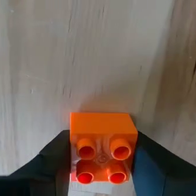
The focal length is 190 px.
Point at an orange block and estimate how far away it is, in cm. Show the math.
Pixel: (103, 148)
Endpoints: (103, 113), (103, 182)
Size in pixels = 182 - 113 = 69 px
Actual size ~ 3.5 cm
Depth = focal length * actual size / size in pixels = 190 * 3.5 / 69 = 9.6 cm
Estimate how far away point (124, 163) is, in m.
0.093
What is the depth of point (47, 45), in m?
0.087
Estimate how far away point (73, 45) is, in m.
0.087
